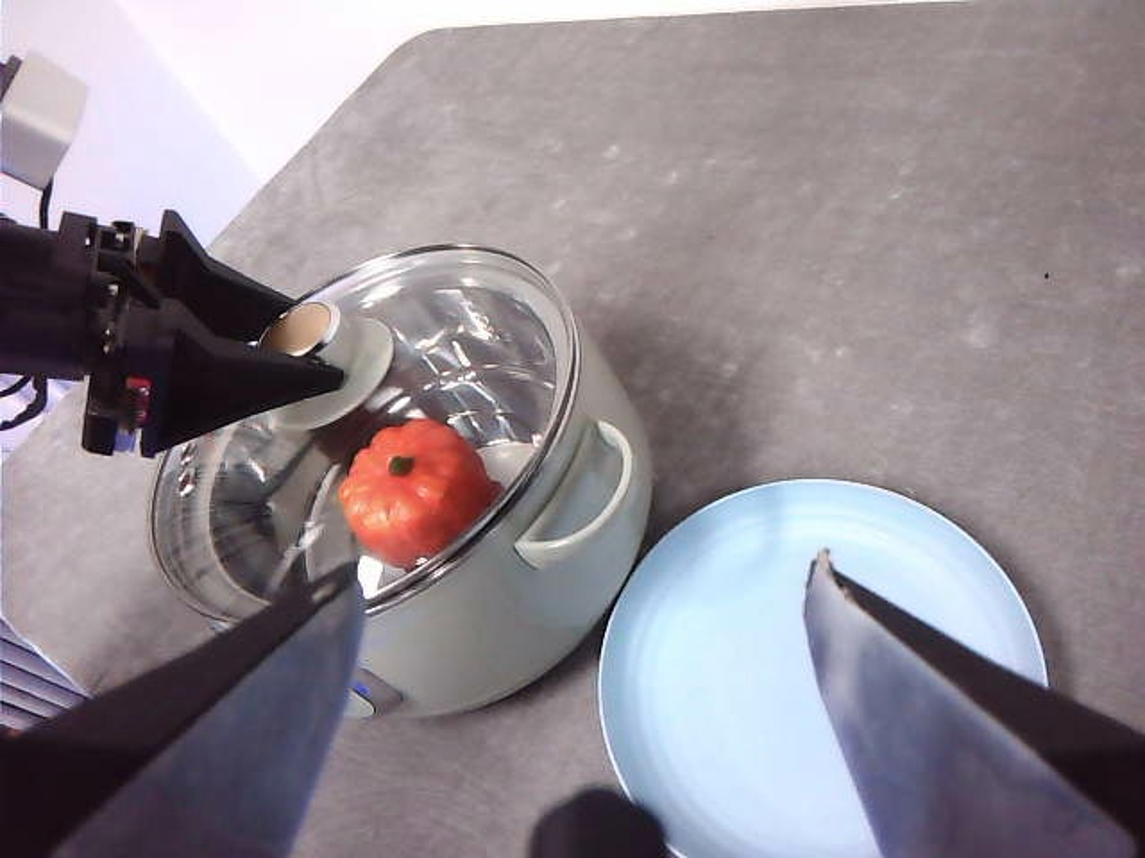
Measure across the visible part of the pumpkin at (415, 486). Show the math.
True size ≈ 7.5 cm
Opposite edges: (356, 537), (468, 442)
Size in pixels = √((468 − 356)² + (537 − 442)²) = 147 px
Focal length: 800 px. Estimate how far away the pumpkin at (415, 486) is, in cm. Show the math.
Distance from the camera = focal length × true size / size in pixels = 800 × 7.5 / 147 = 40.8 cm
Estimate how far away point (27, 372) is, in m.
0.338
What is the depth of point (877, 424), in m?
0.461
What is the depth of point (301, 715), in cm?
9.0
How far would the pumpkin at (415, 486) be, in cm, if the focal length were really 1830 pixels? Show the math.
Distance from the camera = focal length × true size / size in pixels = 1830 × 7.5 / 147 = 93.4 cm
